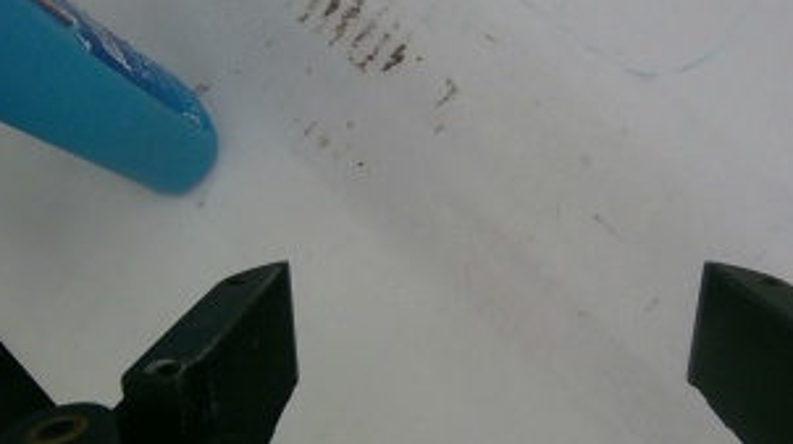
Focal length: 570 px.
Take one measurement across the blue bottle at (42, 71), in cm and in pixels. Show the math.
Real size ≈ 4.6 cm
Edge pixels: (17, 128), (72, 6)
Apparent size = √((72 − 17)² + (128 − 6)²) = 134 px
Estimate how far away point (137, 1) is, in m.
0.306
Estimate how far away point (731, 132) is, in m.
0.252
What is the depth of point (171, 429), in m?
0.067
